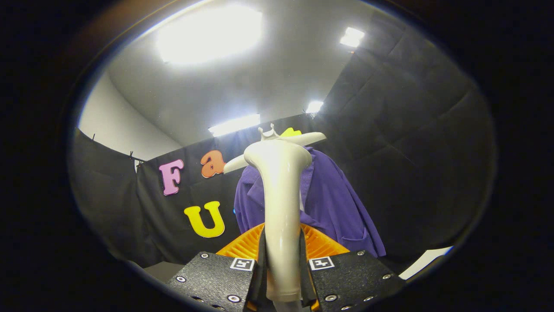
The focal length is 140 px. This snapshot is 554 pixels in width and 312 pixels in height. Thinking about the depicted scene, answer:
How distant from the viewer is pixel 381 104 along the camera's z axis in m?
0.560

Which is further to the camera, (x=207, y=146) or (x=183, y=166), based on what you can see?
(x=207, y=146)

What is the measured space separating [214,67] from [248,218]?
2.111m

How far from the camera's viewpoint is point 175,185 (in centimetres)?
89.9

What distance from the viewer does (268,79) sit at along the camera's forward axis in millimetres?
2085

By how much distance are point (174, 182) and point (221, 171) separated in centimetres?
43.6

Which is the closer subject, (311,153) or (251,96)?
(311,153)

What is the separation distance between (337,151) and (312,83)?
211.4 centimetres

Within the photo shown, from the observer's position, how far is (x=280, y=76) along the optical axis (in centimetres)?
208.2

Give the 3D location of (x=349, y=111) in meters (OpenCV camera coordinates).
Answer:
(0.500, -0.359, 0.855)

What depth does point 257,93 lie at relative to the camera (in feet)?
7.855

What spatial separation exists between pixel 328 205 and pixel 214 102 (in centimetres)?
256.5

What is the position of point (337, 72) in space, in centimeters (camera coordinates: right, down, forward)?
(118.0, -192.8, 218.1)

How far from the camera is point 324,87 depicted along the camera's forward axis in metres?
2.669

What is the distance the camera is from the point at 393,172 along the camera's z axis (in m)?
0.575

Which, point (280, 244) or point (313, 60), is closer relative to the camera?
point (280, 244)

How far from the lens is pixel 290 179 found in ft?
0.429
